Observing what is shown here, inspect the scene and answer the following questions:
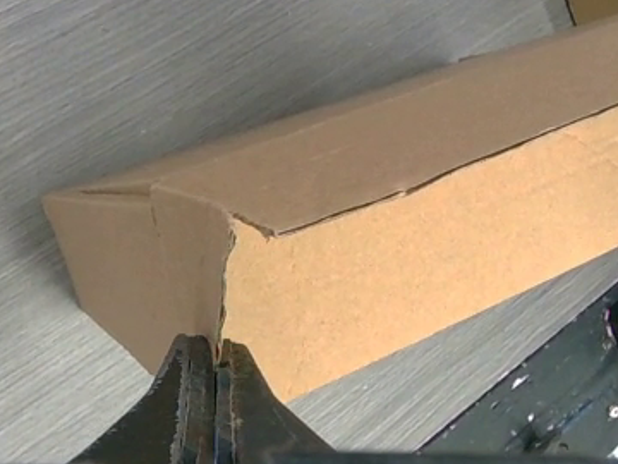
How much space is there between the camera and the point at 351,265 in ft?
0.562

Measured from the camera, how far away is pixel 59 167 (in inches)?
12.43

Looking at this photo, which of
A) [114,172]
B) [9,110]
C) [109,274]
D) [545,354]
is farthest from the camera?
[545,354]

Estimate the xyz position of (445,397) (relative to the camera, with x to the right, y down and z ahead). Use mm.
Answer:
(85, 105, 435)

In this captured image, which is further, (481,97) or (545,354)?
(545,354)

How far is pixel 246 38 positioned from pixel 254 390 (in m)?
0.288

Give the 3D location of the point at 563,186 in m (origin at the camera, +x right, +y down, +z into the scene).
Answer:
(0.075, -0.013, 0.210)

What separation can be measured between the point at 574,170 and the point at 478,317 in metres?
0.248

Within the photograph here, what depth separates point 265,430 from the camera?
3.48 inches

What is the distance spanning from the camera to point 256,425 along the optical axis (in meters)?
0.090

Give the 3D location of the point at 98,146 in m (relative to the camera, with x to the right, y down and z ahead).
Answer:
(-0.104, -0.042, 0.325)

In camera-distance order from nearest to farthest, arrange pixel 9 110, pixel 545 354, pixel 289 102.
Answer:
pixel 9 110 < pixel 289 102 < pixel 545 354

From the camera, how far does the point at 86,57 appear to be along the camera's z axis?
321 millimetres

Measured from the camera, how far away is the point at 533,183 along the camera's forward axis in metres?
0.200

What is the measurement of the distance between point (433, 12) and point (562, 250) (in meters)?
0.243

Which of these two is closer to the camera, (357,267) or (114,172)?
(357,267)

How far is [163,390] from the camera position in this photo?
103 millimetres

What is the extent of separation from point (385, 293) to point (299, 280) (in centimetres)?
2.9

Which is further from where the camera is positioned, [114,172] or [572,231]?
[114,172]

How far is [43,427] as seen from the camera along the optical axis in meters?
0.314

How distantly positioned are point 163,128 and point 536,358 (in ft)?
0.972

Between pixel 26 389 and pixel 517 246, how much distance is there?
234 mm

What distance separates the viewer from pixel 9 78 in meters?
0.304
